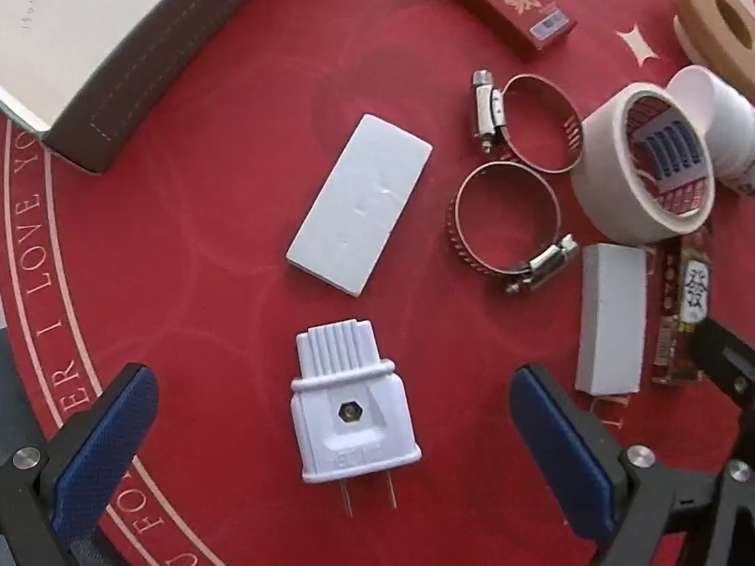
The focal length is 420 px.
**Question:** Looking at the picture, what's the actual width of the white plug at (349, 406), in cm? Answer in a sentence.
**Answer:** Side to side, the width of the white plug at (349, 406) is about 2.8 cm.

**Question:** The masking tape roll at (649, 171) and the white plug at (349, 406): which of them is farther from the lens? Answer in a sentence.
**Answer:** Of the pair the masking tape roll at (649, 171) and the white plug at (349, 406), the one farther out is the masking tape roll.

